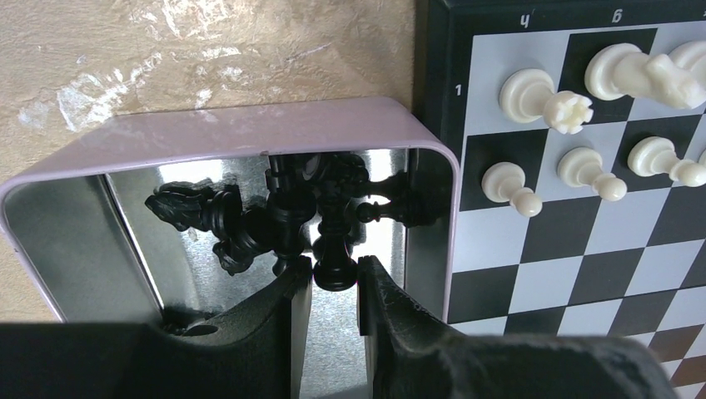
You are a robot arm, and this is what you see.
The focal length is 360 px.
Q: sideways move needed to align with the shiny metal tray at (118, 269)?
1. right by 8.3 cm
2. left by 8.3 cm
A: 2
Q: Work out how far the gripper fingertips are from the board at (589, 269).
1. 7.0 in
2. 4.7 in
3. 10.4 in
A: 2
